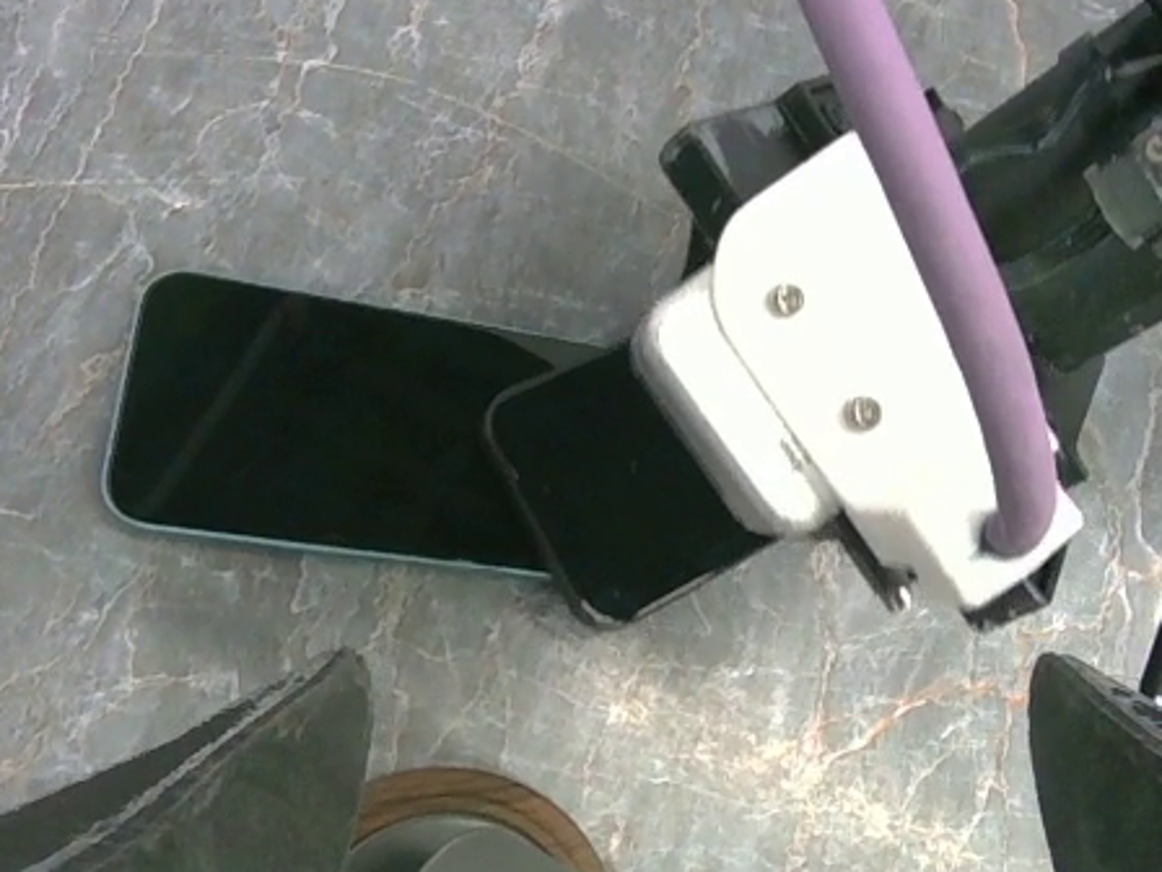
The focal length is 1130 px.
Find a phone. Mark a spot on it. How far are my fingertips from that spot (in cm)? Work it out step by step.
Where the fingertips would meet: at (703, 686), depth ≈ 14.9 cm
Phone: at (307, 400), depth ≈ 29.8 cm
Ahead = object depth - fingertip depth = 29.8 - 14.9 = 14.9 cm
Right of the fingertips ≈ -10.7 cm
Down from the fingertips ≈ -5.7 cm
Straight-line distance = √(ahead² + right² + down²) = √(14.9² + (-10.7)² + (-5.7)²) = 19.2 cm
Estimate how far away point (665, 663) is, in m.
0.32
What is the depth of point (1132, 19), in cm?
20.6
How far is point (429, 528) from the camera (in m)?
0.30
